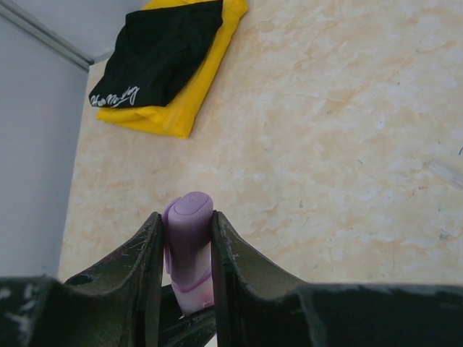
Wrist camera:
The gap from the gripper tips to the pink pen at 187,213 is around 0.7 in.
